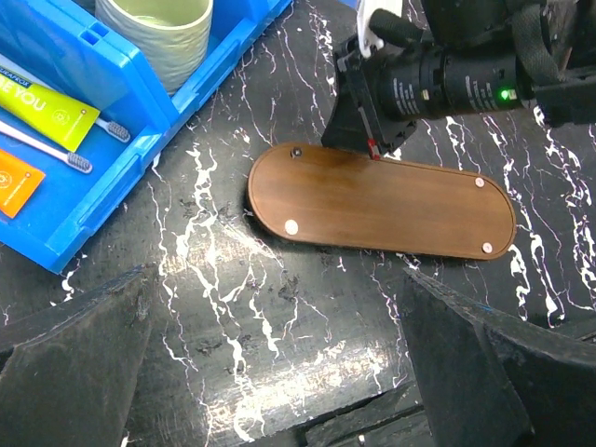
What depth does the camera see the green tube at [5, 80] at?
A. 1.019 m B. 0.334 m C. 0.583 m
B.

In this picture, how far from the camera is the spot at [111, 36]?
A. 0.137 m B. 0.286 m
B.

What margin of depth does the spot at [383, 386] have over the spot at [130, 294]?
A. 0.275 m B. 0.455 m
A.

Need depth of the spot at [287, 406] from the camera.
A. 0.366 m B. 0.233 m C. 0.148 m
A.

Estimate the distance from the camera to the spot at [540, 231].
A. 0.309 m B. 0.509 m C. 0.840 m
B.

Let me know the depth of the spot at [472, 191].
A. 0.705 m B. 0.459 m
B.

